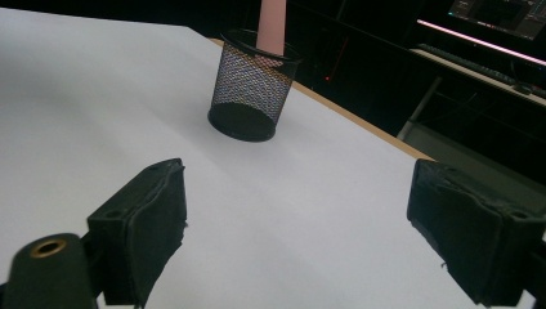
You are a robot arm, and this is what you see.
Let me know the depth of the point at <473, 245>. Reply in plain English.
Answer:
The depth is 6.9 cm.
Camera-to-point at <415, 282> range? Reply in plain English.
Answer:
Around 21.5 cm.
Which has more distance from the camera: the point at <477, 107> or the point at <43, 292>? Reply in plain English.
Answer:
It's the point at <477, 107>.
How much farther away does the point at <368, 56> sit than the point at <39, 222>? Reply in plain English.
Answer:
Approximately 153.1 cm.
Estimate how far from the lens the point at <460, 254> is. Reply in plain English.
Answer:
7.3 cm from the camera.
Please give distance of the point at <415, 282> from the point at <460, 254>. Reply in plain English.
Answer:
I'd say 17.1 cm.
